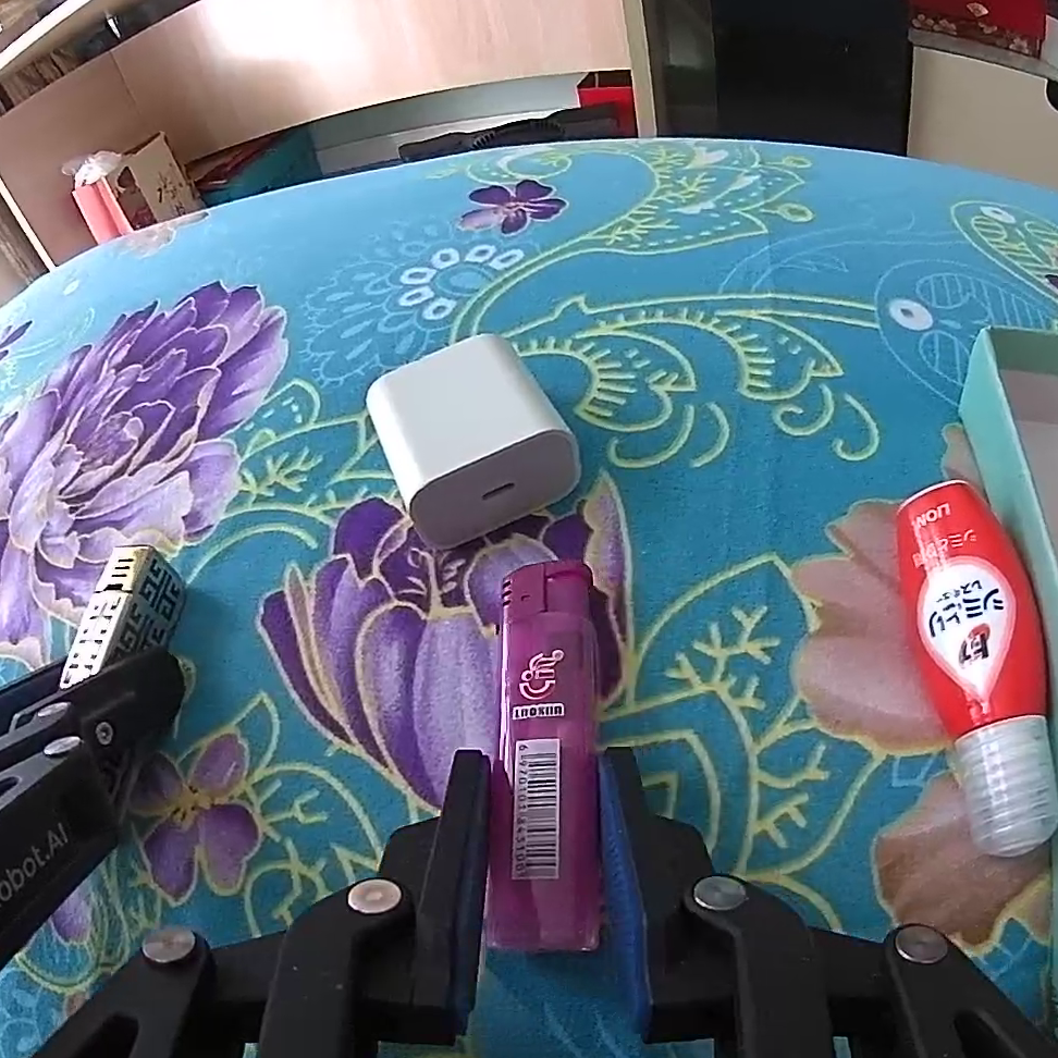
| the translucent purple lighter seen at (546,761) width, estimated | 18 mm |
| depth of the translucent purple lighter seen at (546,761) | 119 mm |
